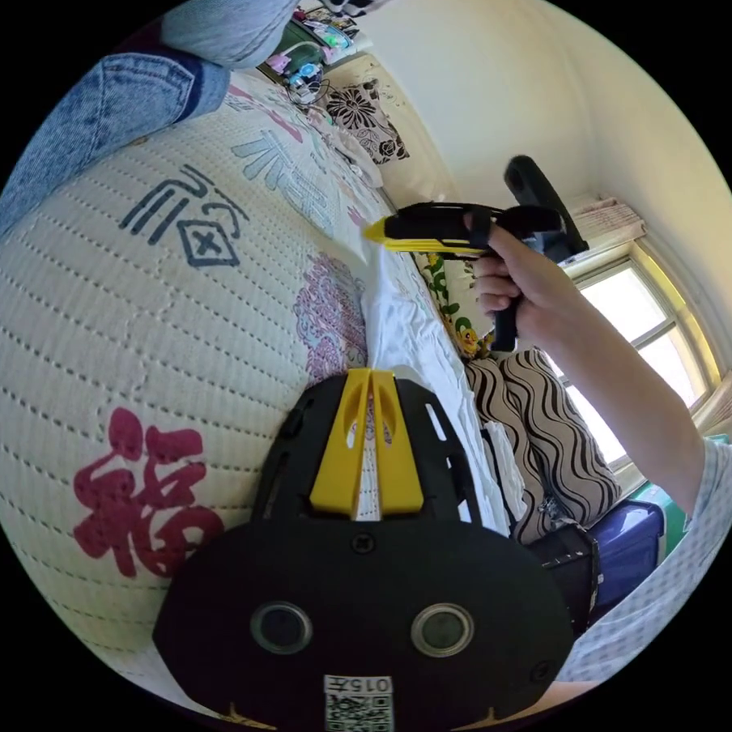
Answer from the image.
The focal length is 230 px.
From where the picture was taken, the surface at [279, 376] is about 3.7 inches away.
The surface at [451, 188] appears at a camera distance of 56.1 inches.
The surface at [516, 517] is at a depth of 22.1 inches.
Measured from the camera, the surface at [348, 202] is 14.1 inches away.
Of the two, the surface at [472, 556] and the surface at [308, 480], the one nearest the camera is the surface at [472, 556].
